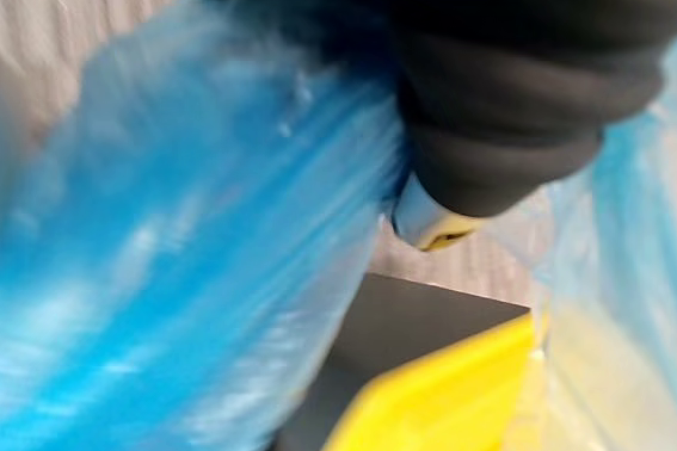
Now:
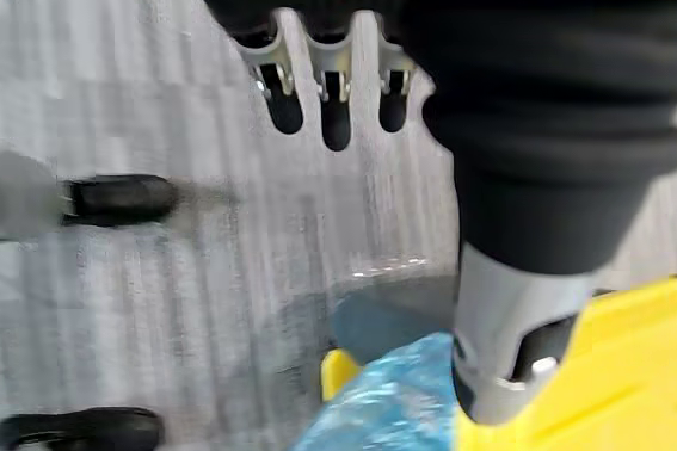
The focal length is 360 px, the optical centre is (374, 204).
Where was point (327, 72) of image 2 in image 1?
moved
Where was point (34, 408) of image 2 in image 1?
out of view
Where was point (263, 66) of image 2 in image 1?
moved
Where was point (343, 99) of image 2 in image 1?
moved
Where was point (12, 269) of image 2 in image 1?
out of view
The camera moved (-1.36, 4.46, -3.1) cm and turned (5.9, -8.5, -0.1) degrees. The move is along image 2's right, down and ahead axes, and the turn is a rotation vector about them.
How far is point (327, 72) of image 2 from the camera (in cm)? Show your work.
Same point in image 1: it moved, so can't triangulate
Depth by eye ~ 16.0 cm
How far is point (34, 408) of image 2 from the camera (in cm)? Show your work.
Same point in image 1: out of view, so can't triangulate
Depth by eye ~ 45.6 cm
